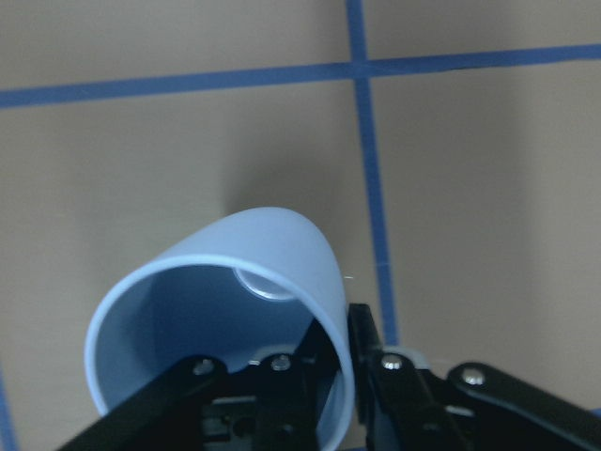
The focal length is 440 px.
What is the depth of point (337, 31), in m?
0.25
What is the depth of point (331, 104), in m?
0.26
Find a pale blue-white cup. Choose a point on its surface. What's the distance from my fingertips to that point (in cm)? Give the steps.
Where the fingertips would meet: pixel (339, 330), depth: about 15.9 cm
Pale blue-white cup: pixel (235, 295), depth: about 22.7 cm
Ahead = object depth - fingertip depth = 22.7 - 15.9 = 6.8 cm
Right of the fingertips: about -4.9 cm
Down from the fingertips: about -0.2 cm
Straight-line distance = sqrt(ahead^2 + right^2 + down^2) = sqrt(6.8^2 + (-4.9)^2 + (-0.2)^2) = 8.4 cm
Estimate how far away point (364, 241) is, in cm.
26.9
